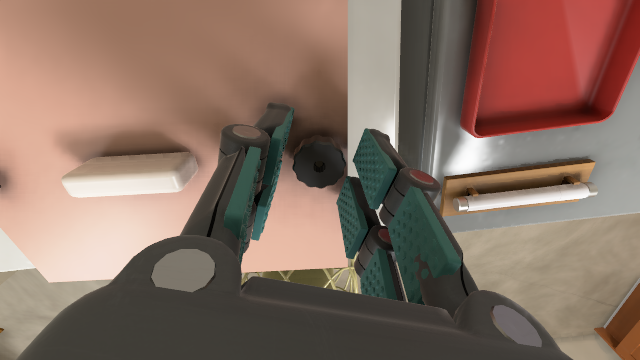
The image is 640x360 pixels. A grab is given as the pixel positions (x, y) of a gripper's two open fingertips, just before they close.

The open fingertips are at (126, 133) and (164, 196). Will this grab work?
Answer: Yes

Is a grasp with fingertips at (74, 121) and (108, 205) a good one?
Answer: Yes

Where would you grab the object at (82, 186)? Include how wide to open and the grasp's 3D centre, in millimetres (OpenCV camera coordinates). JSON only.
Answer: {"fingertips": [[127, 127], [157, 199]], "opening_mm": 46, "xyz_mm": [-100, -8, 145]}

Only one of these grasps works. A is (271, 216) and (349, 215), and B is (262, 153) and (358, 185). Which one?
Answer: B

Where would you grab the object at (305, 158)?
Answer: [[273, 156], [363, 154]]

